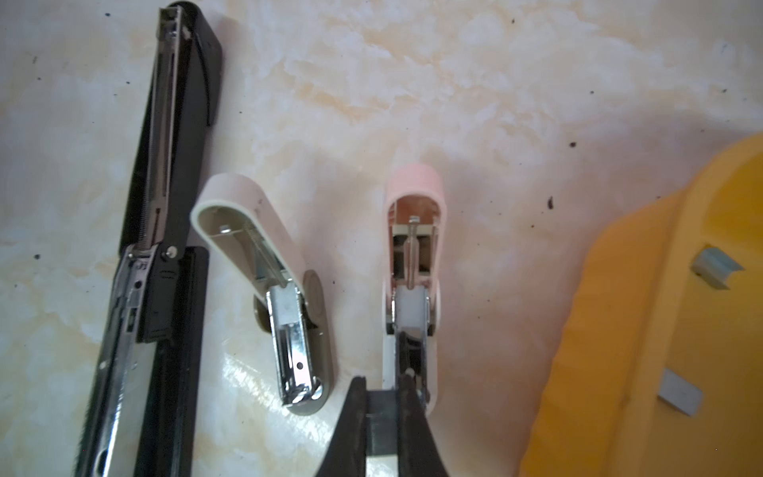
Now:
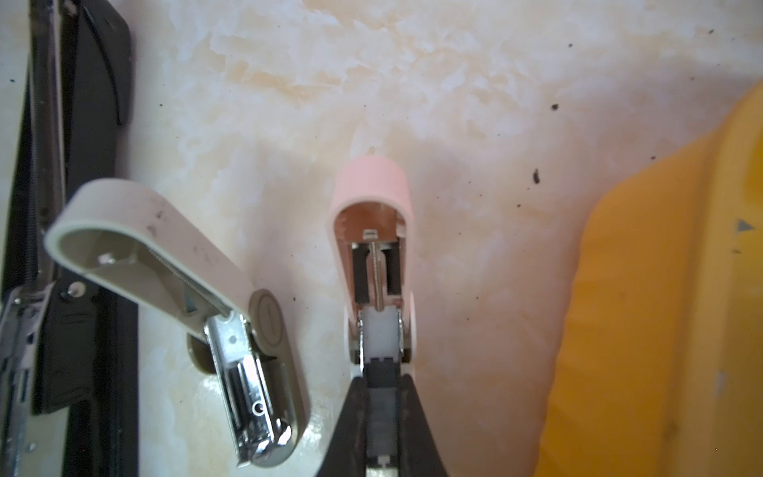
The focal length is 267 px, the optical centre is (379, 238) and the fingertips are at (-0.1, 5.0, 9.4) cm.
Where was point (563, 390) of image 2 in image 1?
[555, 385]
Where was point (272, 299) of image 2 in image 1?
[318, 280]
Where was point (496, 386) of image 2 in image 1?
[499, 378]
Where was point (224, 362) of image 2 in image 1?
[277, 324]
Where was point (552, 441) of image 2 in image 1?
[541, 427]
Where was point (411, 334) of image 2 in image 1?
[436, 312]
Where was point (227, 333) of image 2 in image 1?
[283, 301]
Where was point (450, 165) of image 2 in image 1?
[475, 185]
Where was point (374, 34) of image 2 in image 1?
[421, 69]
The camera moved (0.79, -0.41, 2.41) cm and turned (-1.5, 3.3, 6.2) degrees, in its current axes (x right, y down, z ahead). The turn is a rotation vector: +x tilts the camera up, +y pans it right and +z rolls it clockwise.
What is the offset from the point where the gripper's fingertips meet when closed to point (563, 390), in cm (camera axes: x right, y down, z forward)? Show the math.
In image 1: (555, 385)
Lens distortion: small
Corrected for the turn = (555, 385) rotated by (1.5, -3.3, -6.2) degrees = (545, 353)
Disparity in y = 353 - 390 = -37 px
Pixels from centre = 353 - 238 = 115 px
Depth = (focal length · move down - pixels from centre · move ahead) / disparity = (267 · (-0.41) - 115 · 2.41) / (-37) = (-109.47 - 277.15) / (-37) = -386.62 / (-37) = 10.4 cm
Right of the camera ≈ 7.2 cm
Down from the camera ≈ 5.5 cm
Offset = (right, down, depth) - fingertips = (7.2, 5.5, 10.4) - (-0.1, 5.0, 9.4) = (7.3, 0.5, 1.0) cm
Would the fingertips close on that exact spot? no
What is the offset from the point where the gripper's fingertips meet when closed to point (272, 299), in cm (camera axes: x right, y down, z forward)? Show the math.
In image 1: (318, 280)
Lens distortion: small
Corrected for the turn = (318, 280) rotated by (1.5, -3.3, -6.2) degrees = (307, 281)
Disparity in x = 307 - 272 = 35 px
Pixels from centre = 307 - 379 = -72 px
Depth = (focal length · move right - pixels from centre · move ahead) / disparity = (267 · 0.79 - (-72) · 2.41) / 35 = (210.93 - (-173.52)) / 35 = 384.45 / 35 = 11.0 cm
Right of the camera ≈ -4.4 cm
Down from the camera ≈ 2.3 cm
Offset = (right, down, depth) - fingertips = (-4.4, 2.3, 11.0) - (-0.1, 5.0, 9.4) = (-4.3, -2.7, 1.6) cm
Would the fingertips close on that exact spot? no
